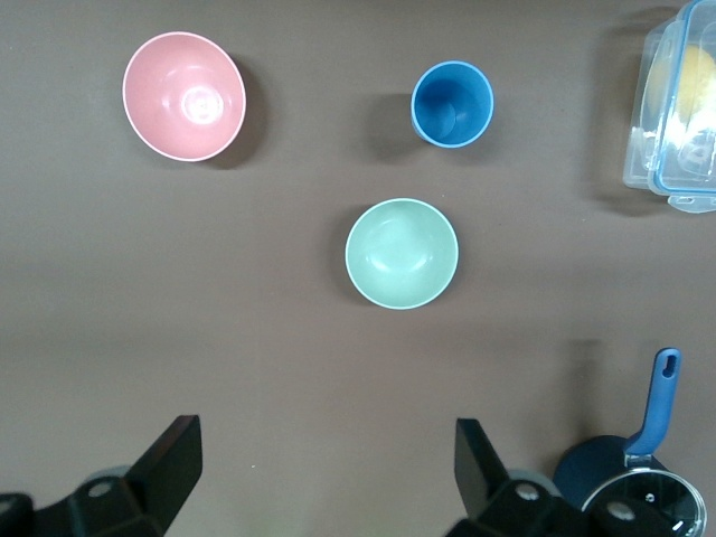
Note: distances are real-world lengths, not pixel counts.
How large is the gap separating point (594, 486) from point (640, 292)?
264 millimetres

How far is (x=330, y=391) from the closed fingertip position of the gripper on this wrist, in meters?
0.465

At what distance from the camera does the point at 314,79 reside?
523mm

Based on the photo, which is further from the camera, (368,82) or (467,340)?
(467,340)

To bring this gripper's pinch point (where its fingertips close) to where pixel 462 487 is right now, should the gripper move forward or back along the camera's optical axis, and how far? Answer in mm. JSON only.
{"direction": "back", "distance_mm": 25}

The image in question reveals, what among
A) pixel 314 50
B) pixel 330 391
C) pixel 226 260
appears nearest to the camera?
pixel 314 50

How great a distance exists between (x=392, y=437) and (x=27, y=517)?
1.895 feet

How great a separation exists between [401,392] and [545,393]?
208 millimetres

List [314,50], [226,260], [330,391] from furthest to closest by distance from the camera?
[330,391] > [226,260] > [314,50]

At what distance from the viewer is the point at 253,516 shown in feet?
2.160

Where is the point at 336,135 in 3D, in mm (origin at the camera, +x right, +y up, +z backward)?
(-31, 167, -538)

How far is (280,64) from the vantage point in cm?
51.8

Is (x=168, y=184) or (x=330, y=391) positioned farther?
(x=330, y=391)

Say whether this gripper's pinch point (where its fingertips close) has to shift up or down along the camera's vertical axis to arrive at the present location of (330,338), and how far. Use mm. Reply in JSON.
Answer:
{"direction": "down", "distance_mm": 34}

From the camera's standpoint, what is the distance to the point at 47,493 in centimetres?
64.4

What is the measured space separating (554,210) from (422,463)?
1.336 feet

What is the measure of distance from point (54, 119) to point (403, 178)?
43.8cm

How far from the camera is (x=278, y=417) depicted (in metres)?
0.622

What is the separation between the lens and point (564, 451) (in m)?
0.640

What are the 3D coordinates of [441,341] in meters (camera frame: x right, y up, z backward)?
(0.112, -0.099, -0.600)

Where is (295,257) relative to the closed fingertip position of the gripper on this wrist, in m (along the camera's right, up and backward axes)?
(-0.075, 0.076, -0.408)

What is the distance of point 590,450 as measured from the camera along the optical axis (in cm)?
61.3

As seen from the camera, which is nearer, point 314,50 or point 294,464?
point 314,50

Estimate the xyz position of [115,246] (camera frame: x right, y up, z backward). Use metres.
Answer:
(-0.321, 0.031, -0.564)

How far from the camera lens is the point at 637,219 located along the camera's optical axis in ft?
1.853

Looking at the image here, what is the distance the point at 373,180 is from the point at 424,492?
0.470 metres

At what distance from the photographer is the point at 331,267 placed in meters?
0.576
